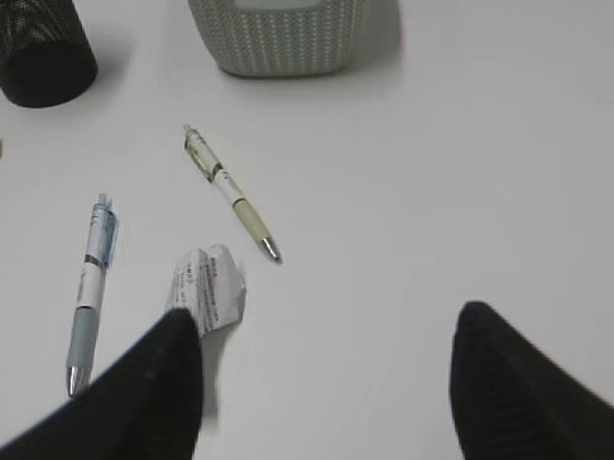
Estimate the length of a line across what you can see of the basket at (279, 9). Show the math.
Actual size ≈ 13.1 cm
Opposite edges: (191, 10), (367, 10)
Size in pixels = 367 - 191 = 176 px
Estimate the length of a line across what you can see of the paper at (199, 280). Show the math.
Actual size ≈ 4.9 cm
Opposite edges: (188, 253), (219, 329)
Size in pixels = √((219 - 188)² + (329 - 253)²) = 82 px
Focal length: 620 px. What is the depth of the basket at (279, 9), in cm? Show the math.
Depth = focal length · actual size / size in pixels = 620 · 13.1 / 176 = 46.1 cm
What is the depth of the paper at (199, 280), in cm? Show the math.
Depth = focal length · actual size / size in pixels = 620 · 4.9 / 82 = 37.0 cm
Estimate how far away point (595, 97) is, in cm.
49.2
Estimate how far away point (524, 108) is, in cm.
48.6
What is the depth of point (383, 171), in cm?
45.0
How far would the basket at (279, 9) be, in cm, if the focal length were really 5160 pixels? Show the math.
Depth = focal length · actual size / size in pixels = 5160 · 13.1 / 176 = 384.1 cm
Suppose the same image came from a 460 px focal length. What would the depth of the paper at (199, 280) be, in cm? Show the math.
Depth = focal length · actual size / size in pixels = 460 · 4.9 / 82 = 27.5 cm
